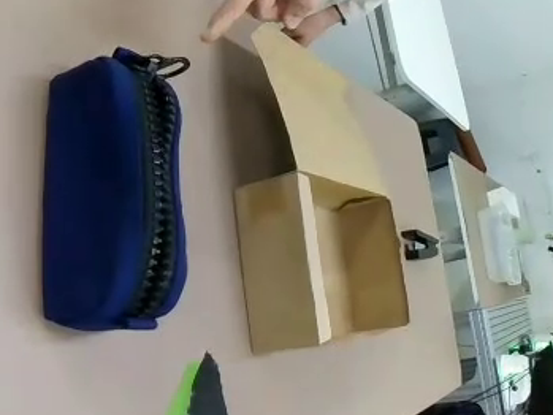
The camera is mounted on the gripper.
Report the depth value at pixel <243, 303>. Reply in plain English. 0.613 m or so.
Report the depth value at pixel <544, 89>. Reply in plain English. 3.205 m or so.
Report the depth value at pixel <466, 70>. Reply in plain English. 3.089 m or so.
Report the depth value at pixel <292, 371>. Reply in plain English. 0.653 m or so.
Report the depth value at pixel <51, 338>. Reply in plain English. 0.409 m or so.
Report the depth value at pixel <70, 404>. Reply in plain English. 0.406 m or so.
